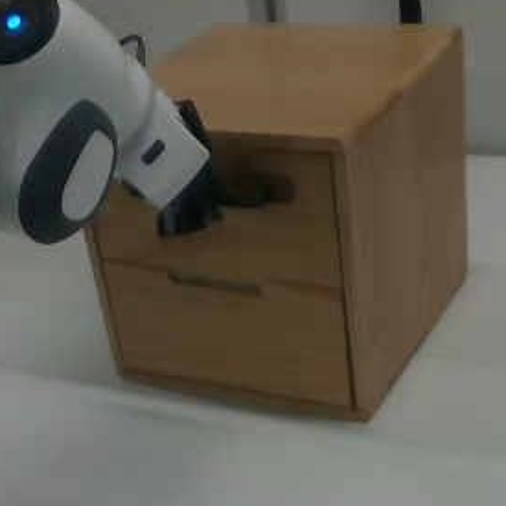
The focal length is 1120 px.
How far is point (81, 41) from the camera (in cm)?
81.6
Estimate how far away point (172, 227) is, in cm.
103.0
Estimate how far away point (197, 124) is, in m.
1.07
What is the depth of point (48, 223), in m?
0.84
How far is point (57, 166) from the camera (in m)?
0.82
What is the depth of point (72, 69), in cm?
81.6
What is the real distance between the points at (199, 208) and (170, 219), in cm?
5.6
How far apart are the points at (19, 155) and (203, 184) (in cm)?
33.4
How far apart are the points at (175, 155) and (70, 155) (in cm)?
11.2
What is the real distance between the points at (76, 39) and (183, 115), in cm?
25.5
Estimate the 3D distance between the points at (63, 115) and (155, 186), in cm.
11.3
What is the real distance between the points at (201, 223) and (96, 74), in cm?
25.6
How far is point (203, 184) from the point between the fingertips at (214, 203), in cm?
2.1
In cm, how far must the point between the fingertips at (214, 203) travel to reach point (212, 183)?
2.2
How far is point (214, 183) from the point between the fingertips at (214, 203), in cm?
2.2
